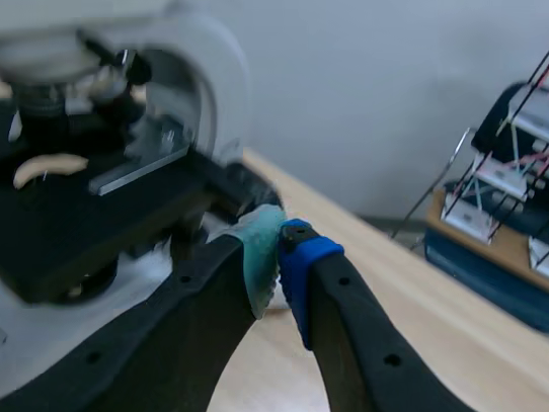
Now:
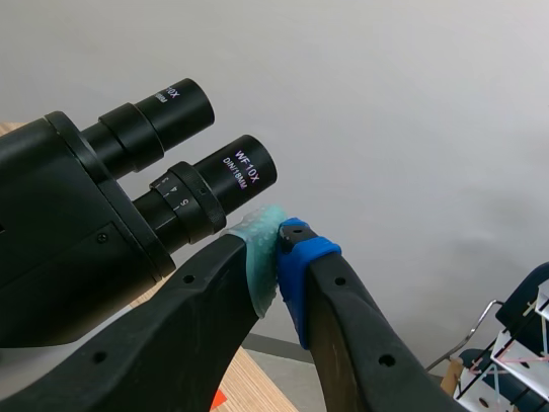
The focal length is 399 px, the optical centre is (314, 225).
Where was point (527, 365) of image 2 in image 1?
[502, 175]
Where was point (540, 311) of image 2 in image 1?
[512, 119]
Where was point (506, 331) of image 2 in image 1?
[482, 152]
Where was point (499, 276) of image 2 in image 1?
[470, 110]
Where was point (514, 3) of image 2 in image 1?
out of view
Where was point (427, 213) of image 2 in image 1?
[400, 54]
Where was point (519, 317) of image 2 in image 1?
[492, 139]
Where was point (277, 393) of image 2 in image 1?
[308, 190]
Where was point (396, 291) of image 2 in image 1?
[377, 141]
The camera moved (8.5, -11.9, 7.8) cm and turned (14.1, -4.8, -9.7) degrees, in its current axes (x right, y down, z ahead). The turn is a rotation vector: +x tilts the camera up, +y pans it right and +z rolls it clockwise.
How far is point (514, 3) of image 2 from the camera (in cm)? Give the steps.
In image 1: out of view, so can't triangulate
Estimated depth ≈ 84.5 cm
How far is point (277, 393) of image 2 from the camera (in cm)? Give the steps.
In image 1: (308, 190)
Lens distortion: small
Corrected for the turn = (308, 190) rotated by (-14.1, 4.8, 9.7) degrees = (339, 291)
Parallax in y = 291 − 393 = -102 px
Pixels from centre = 291 − 225 = 66 px
Depth = (focal length × move down − pixels from centre × move ahead) ÷ parallax = (399 × (-11.9) − 66 × 7.8) ÷ (-102) = (-4748.1 − 514.8) ÷ (-102) = -5262.9 ÷ (-102) = 51.6 cm
